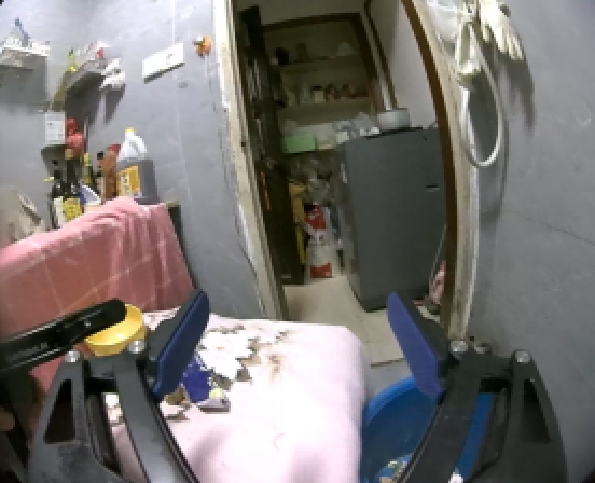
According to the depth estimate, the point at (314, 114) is 73 in from the camera.
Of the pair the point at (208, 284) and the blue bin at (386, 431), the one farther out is the point at (208, 284).
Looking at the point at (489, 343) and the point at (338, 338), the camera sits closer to the point at (338, 338).
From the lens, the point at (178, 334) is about 3 in away.
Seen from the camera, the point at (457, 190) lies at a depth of 28 in.
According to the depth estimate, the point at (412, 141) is 39 in from the camera.
